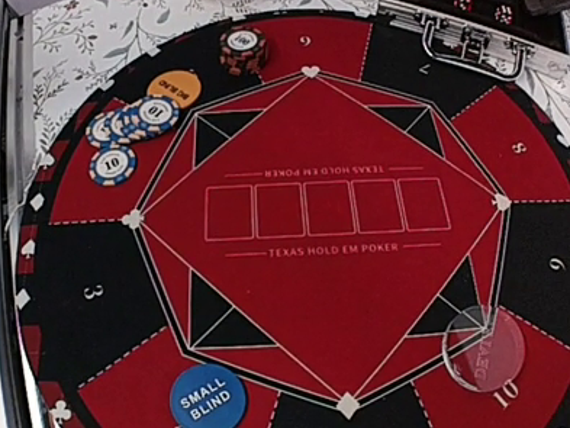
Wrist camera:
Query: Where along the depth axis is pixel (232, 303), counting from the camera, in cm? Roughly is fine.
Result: 33 centimeters
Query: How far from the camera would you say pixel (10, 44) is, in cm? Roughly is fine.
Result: 48 centimeters
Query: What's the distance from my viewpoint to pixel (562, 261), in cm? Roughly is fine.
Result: 35 centimeters
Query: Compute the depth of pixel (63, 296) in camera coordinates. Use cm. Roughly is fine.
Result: 33 centimeters
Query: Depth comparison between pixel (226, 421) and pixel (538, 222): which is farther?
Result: pixel (538, 222)
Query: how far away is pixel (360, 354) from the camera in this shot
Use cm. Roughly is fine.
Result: 31 centimeters
